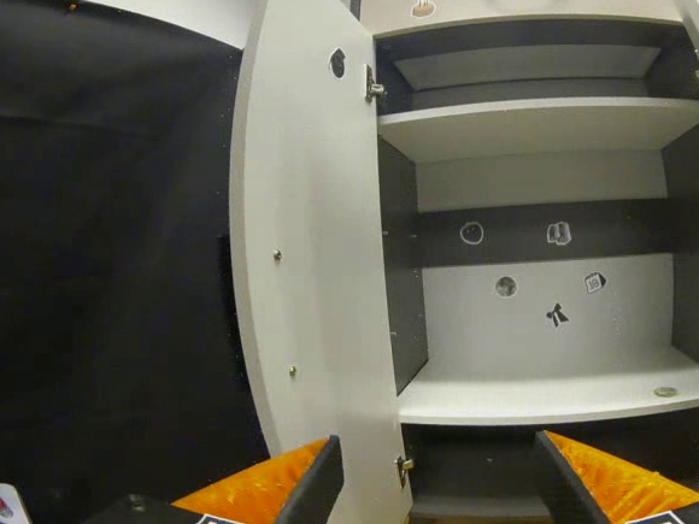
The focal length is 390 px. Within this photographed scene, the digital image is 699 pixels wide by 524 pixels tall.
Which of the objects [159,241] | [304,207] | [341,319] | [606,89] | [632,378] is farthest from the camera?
[159,241]

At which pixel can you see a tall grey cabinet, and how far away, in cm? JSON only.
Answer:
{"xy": [541, 193], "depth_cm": 61.0}

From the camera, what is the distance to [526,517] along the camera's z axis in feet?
1.280

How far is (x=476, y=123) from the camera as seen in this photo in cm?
47.7

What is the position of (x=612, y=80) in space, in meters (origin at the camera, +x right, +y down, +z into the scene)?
(0.470, -0.406, 0.526)

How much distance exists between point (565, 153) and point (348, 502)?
68.9cm

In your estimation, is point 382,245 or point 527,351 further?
point 527,351

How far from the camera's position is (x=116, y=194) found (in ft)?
2.508

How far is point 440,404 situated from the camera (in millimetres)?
497

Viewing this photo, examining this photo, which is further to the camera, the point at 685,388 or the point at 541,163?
the point at 541,163

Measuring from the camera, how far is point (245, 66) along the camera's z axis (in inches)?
9.90

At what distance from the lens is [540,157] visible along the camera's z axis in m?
0.605

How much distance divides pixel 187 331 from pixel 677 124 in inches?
44.63

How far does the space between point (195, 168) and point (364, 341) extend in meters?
0.800

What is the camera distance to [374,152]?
0.467m

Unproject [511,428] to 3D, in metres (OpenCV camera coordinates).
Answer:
(0.310, 0.384, 0.657)

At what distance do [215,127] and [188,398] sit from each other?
82.7cm

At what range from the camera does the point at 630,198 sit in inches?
21.31
